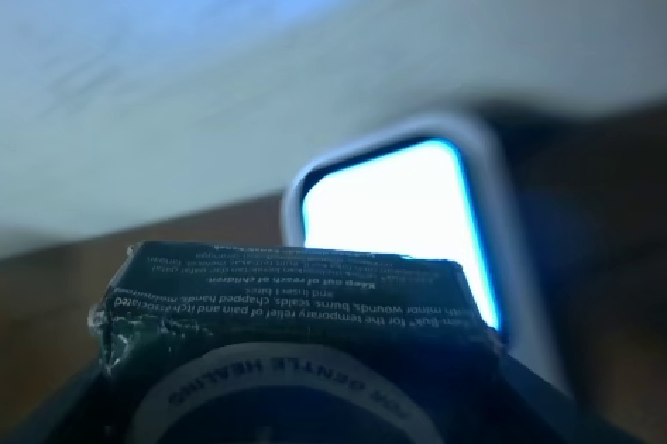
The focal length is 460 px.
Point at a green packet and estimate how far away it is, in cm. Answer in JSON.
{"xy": [288, 353], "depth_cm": 6.6}
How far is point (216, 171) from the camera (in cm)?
32.7
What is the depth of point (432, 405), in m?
0.068
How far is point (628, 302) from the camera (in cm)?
18.2
